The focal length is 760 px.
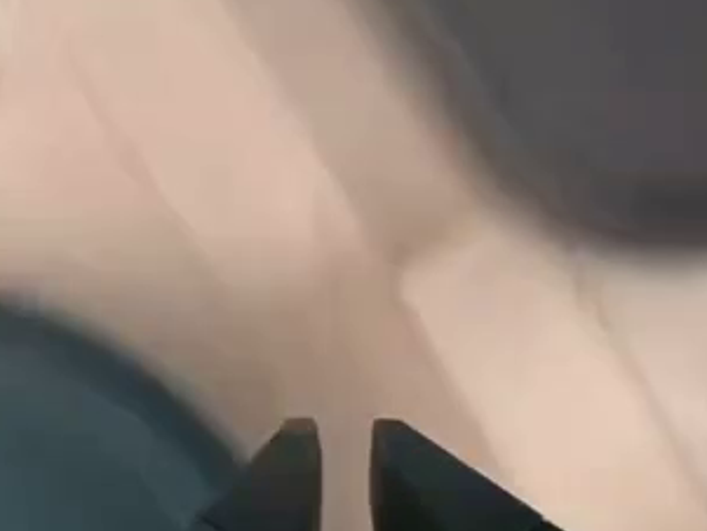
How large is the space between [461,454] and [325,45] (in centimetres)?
12.6

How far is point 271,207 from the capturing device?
0.738 ft

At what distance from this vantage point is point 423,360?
0.740 ft

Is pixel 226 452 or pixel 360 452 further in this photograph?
pixel 226 452

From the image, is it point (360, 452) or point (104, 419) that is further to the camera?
point (104, 419)

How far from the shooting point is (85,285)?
0.225 m

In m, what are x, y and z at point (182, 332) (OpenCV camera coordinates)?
(-0.052, 0.020, 0.225)

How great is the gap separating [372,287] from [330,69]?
6.4 centimetres

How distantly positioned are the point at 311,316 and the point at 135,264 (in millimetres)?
56

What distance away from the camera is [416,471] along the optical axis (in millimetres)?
80

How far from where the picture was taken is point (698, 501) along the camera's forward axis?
22.6cm

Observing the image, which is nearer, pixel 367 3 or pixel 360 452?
pixel 360 452

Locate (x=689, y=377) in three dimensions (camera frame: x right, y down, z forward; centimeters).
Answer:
(9.5, 3.2, 22.6)

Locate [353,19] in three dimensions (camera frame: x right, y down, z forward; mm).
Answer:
(-1, -70, 224)

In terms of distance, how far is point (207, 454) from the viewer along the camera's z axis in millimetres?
221

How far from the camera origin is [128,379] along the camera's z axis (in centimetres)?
21.9

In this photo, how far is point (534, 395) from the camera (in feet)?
0.741

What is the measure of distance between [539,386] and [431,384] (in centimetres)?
3.1

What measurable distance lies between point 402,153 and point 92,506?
141mm

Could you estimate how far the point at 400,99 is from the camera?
22.4cm

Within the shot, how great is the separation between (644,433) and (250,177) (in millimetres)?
137
